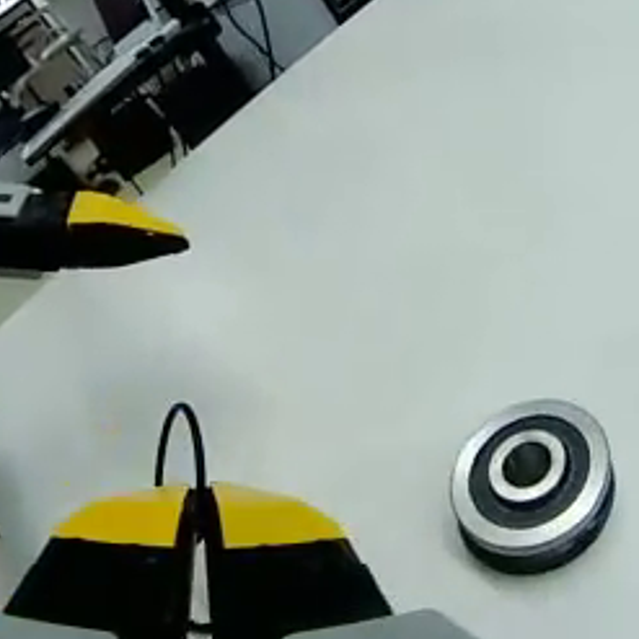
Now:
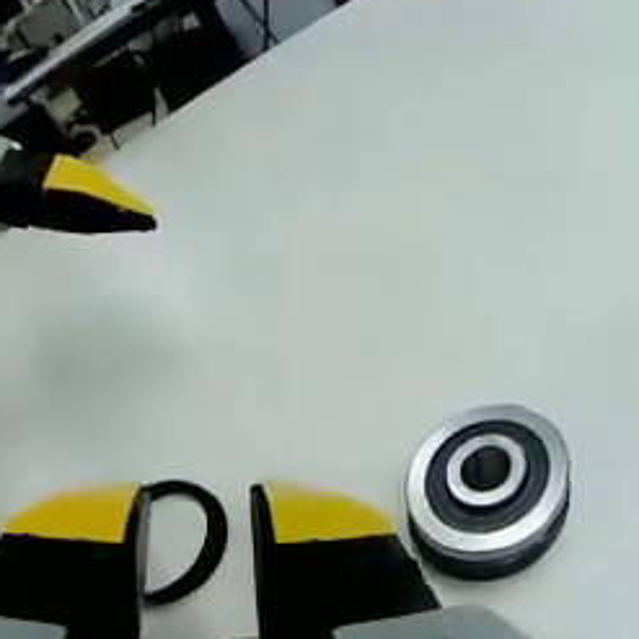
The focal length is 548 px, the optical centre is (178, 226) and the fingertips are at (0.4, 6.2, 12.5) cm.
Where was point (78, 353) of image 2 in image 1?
[123, 394]
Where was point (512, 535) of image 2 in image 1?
[555, 529]
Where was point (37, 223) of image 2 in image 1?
[68, 264]
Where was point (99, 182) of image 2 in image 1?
[124, 211]
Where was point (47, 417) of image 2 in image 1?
[97, 462]
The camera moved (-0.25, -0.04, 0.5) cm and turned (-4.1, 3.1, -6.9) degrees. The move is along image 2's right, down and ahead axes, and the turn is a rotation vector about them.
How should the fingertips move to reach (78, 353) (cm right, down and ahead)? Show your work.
In image 1: (123, 394)
Lens distortion: small
With the camera's turn undone = (123, 394) rotated by (4.1, -3.1, 6.9) degrees = (77, 344)
Shift in y = 344 - 353 = -9 px, too small to triangulate
Depth ≈ 27.6 cm
Right of the camera ≈ -5.1 cm
Down from the camera ≈ 6.6 cm
From the fingertips = (right, down, depth) - fingertips = (-5.1, 6.6, 27.6) - (0.4, 6.2, 12.5) = (-5.5, 0.4, 15.1) cm
Would the fingertips close on that exact spot? no
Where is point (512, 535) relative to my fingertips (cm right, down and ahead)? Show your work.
In image 1: (555, 529)
Lens distortion: too large to triangulate
Depth ≈ 9.0 cm
Right of the camera ≈ 7.4 cm
Down from the camera ≈ 6.8 cm
From the fingertips = (right, down, depth) - fingertips = (7.4, 6.8, 9.0) - (0.4, 6.2, 12.5) = (7.0, 0.6, -3.5) cm
Would the fingertips close on that exact spot? no
